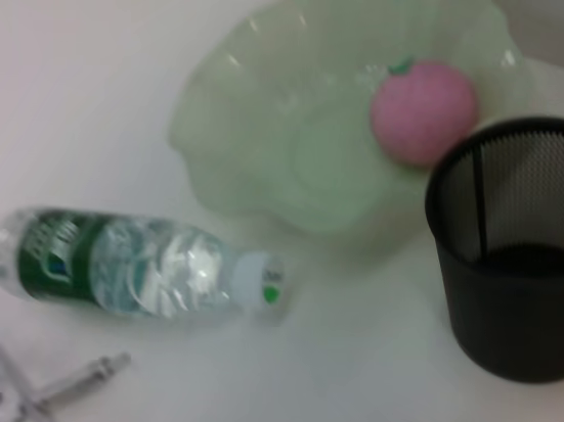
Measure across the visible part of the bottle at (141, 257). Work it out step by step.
True span: about 5.5 cm
Edges: (136, 315), (145, 218)
Span in the image = sqrt((145 - 136)^2 + (315 - 218)^2) = 97 px
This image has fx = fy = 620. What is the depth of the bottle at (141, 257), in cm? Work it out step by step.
Depth = focal length * true span / span in the image = 620 * 5.5 / 97 = 35.2 cm
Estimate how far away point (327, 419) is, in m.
0.32
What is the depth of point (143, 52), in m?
0.55
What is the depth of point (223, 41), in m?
0.44
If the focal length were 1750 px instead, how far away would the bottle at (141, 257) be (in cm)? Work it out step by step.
Depth = focal length * true span / span in the image = 1750 * 5.5 / 97 = 99.2 cm
